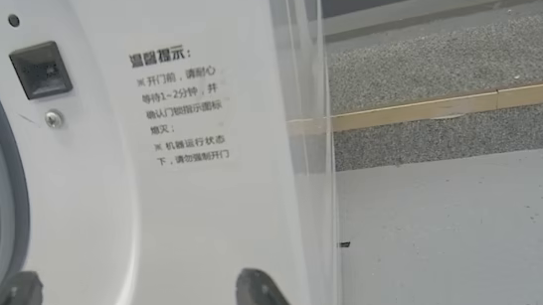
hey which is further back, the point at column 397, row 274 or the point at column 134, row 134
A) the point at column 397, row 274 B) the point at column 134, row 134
A
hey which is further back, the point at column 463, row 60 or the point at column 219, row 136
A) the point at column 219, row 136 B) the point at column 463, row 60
B
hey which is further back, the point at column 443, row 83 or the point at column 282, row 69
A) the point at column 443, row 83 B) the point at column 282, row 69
A
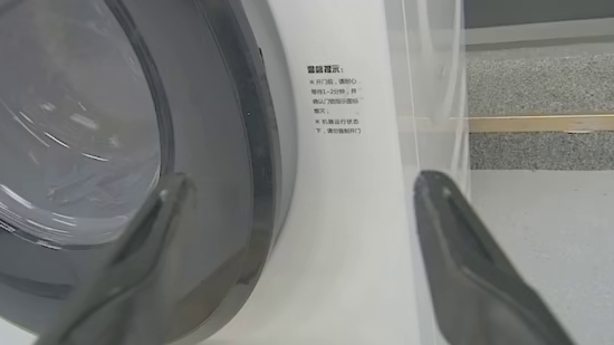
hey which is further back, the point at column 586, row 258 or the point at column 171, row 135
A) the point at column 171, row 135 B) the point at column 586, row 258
B
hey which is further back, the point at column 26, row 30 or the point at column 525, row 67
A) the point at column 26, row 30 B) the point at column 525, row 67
B
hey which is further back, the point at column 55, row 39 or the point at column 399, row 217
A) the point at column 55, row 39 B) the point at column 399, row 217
A
